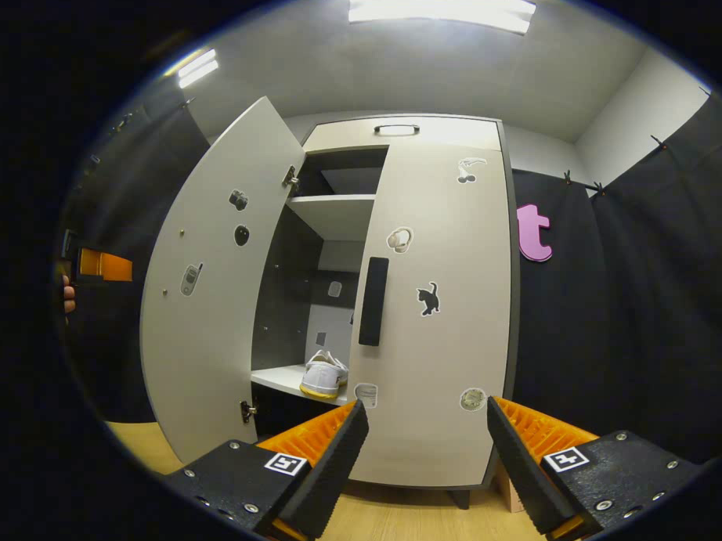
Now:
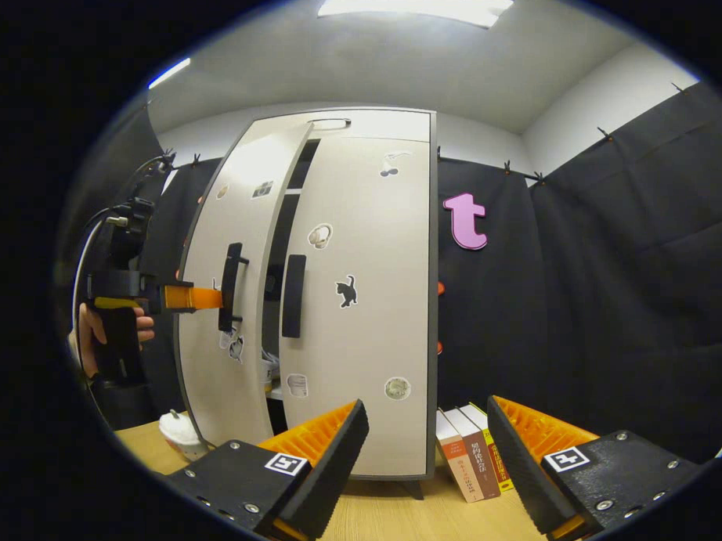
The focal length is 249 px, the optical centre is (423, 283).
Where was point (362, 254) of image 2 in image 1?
[444, 261]
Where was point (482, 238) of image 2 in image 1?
[547, 250]
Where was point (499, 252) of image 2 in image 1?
[564, 264]
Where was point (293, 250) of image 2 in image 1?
[371, 254]
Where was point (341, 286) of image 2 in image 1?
[422, 293]
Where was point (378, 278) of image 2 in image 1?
[459, 285]
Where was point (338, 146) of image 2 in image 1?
[410, 153]
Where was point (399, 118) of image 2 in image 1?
[467, 126]
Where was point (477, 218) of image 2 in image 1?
[542, 229]
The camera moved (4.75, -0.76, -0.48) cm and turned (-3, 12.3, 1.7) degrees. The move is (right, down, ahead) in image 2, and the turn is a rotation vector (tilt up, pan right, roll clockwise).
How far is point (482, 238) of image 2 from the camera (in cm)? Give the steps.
Same point in image 1: (547, 250)
Lens distortion: too large to triangulate
Depth by eye ≈ 99.2 cm
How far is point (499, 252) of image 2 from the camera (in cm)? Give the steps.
Same point in image 1: (564, 264)
Lens distortion: too large to triangulate
Depth by eye ≈ 99.1 cm
